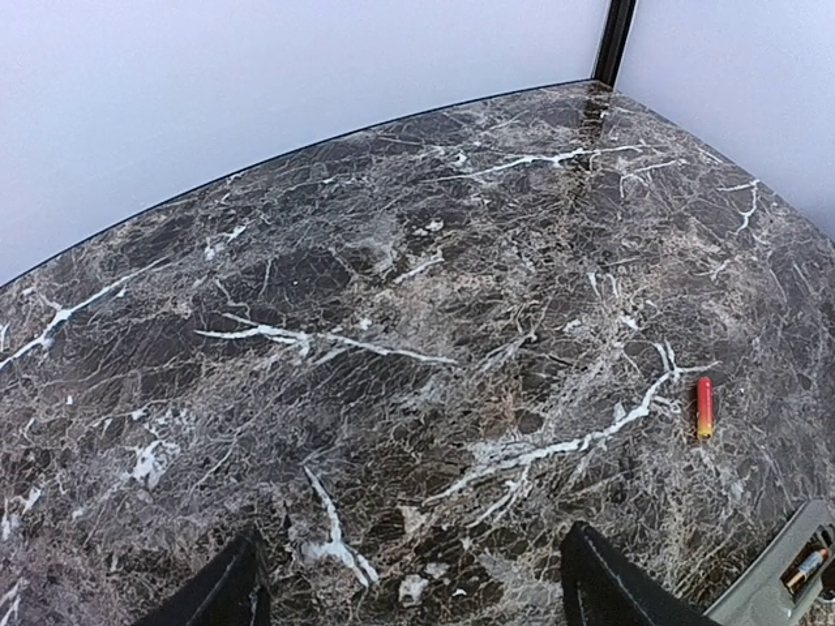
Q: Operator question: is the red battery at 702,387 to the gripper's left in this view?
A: nope
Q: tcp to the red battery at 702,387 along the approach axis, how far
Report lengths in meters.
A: roughly 0.143 m
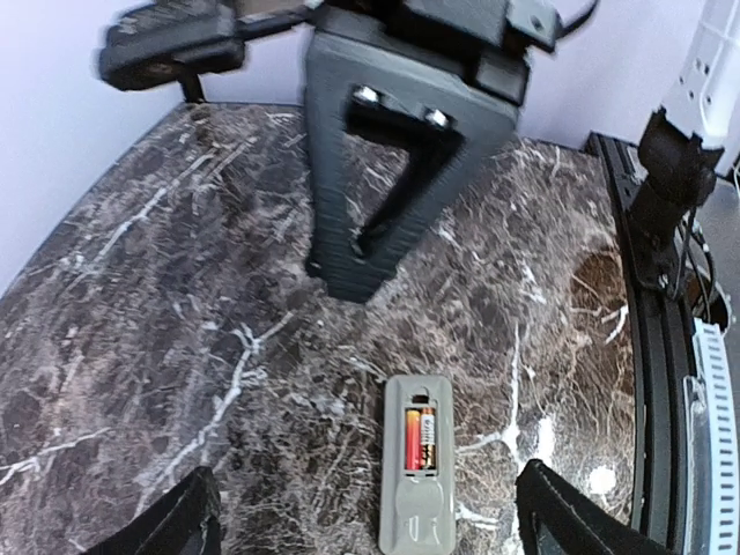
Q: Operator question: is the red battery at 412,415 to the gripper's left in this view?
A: nope
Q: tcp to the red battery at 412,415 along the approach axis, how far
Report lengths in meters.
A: roughly 0.140 m
